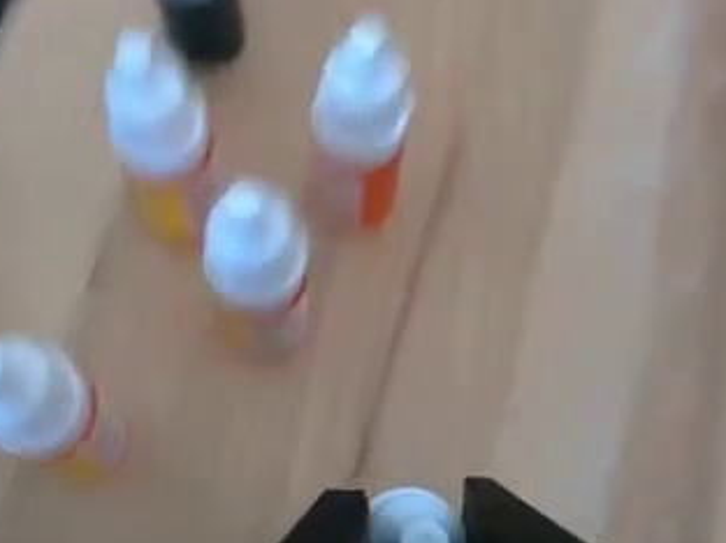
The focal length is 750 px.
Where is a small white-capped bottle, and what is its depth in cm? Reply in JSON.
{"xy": [256, 240], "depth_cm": 12.1}
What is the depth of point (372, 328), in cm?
16.1
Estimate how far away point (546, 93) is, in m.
0.18
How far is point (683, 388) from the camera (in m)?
0.16
